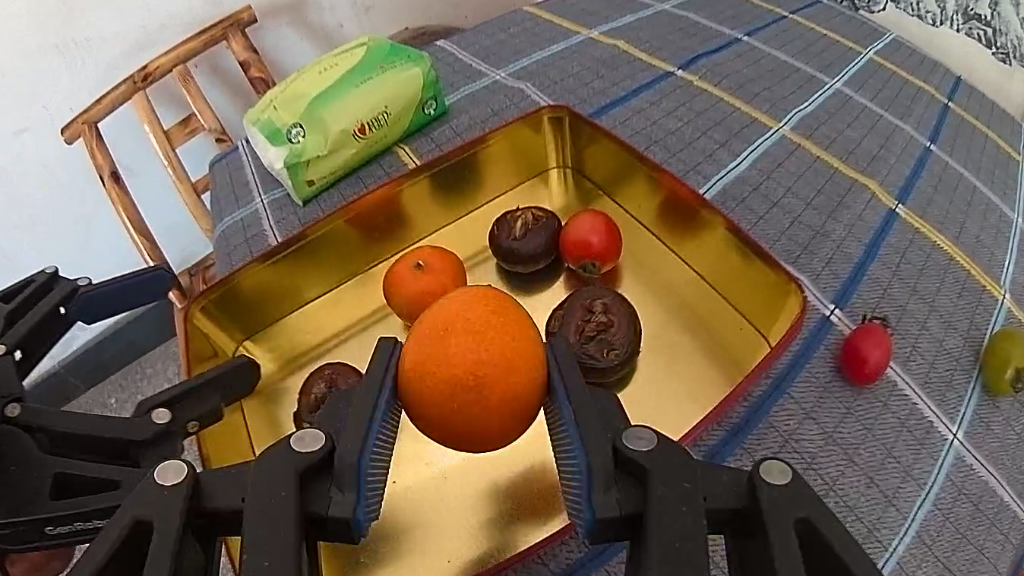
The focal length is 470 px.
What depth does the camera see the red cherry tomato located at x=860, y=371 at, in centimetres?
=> 15cm.
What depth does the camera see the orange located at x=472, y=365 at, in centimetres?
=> 10cm.
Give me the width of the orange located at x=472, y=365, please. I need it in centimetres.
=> 4cm.
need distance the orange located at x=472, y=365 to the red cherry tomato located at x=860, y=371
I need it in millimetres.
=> 182mm.
